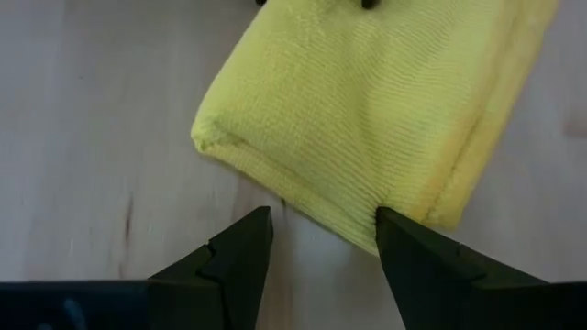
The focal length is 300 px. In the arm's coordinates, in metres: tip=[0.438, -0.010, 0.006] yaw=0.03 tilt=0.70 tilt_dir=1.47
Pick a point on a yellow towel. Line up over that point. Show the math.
Yellow towel: at (359, 100)
Where the gripper would land: (323, 219)
Offset right in the image ≈ 0.009 m
Offset up in the image ≈ 0.038 m
Image right, in the arm's axes = (cos(yaw), sin(yaw)) = (cos(0.03), sin(0.03)) = (1.000, 0.030)
Image up, in the arm's axes = (-sin(yaw), cos(yaw)) = (-0.030, 1.000)
Move = offset right × image right + offset up × image up = 0.009 × (1.000, 0.030) + 0.038 × (-0.030, 1.000) = (0.008, 0.038) m
Goal = tip + move = (0.438, -0.010) + (0.008, 0.038) = (0.446, 0.028) m
Length of the move = √(0.008² + 0.038²) = 0.039 m
Lined up to begin with (within 0.02 m)? 0.039 ≥ 0.02, so no
